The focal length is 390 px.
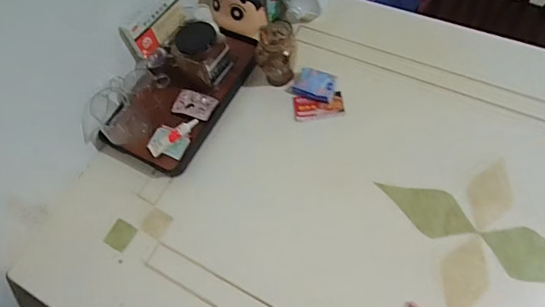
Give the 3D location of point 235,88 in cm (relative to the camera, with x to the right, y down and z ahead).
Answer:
(-7.2, -12.6, 74.7)

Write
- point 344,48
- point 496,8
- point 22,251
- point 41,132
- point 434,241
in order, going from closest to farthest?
point 434,241, point 22,251, point 41,132, point 344,48, point 496,8

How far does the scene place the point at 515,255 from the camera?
22.38 inches

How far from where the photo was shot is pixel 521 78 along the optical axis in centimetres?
82.7

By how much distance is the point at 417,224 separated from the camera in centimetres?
60.4

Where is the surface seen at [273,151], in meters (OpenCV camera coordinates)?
(0.001, -0.003, 0.690)

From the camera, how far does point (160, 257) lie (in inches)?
24.36

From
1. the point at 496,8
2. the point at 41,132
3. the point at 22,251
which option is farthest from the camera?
the point at 496,8

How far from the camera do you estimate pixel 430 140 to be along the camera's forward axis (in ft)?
2.661

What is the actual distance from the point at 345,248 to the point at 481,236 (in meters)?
0.203

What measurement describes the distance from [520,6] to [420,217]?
1053 mm

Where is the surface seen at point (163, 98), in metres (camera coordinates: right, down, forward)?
(-0.208, -0.104, 0.739)

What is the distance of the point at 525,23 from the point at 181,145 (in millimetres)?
1240

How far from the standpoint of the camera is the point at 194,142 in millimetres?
680

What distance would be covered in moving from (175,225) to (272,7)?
1.581ft

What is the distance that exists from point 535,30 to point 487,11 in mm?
160

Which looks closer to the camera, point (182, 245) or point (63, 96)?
point (182, 245)

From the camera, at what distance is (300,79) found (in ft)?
2.449

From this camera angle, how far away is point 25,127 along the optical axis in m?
0.717

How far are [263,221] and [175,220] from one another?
148mm

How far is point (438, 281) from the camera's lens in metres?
0.566

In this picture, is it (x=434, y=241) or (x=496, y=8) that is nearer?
(x=434, y=241)

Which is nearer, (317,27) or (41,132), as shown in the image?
(41,132)
